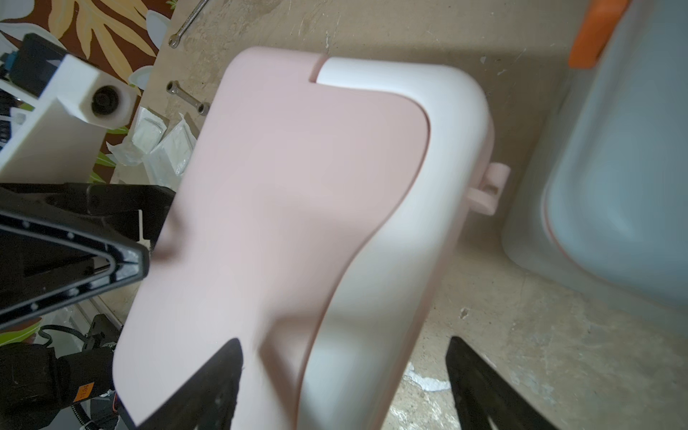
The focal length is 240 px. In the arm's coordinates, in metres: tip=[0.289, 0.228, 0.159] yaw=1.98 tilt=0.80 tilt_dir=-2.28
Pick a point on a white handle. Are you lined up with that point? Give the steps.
White handle: at (342, 383)
Going straight down, the gripper lands at: (343, 352)
Offset right in the image ≈ 0.003 m
Offset up in the image ≈ -0.007 m
Image right, in the arm's axes = (cos(yaw), sin(yaw)) = (cos(1.98), sin(1.98)) = (-0.398, 0.917)
Image up, in the arm's axes = (-sin(yaw), cos(yaw)) = (-0.917, -0.398)
Move = offset right × image right + offset up × image up = 0.003 × (-0.398, 0.917) + (-0.007) × (-0.917, -0.398) = (0.005, 0.006) m
New position = tip + move = (0.289, 0.228) + (0.005, 0.006) = (0.294, 0.234) m
Distance to move = √(0.005² + 0.006²) = 0.008 m
Lined up (within 0.02 m)? 0.008 < 0.02, so yes
